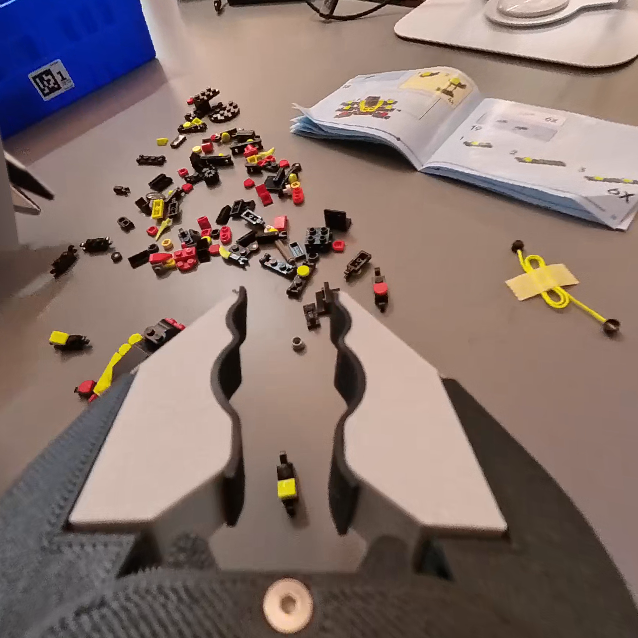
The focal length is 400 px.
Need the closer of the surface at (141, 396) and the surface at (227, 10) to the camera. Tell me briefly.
The surface at (141, 396) is closest.

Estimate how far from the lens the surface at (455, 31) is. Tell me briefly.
I'd say 41.7 centimetres.

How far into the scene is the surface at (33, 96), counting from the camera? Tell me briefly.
43.6 centimetres.

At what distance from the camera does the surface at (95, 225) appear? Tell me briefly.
32.6 centimetres or so.

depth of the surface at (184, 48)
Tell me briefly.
Roughly 51.0 centimetres from the viewpoint.

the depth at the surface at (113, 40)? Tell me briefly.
Approximately 46.0 centimetres.

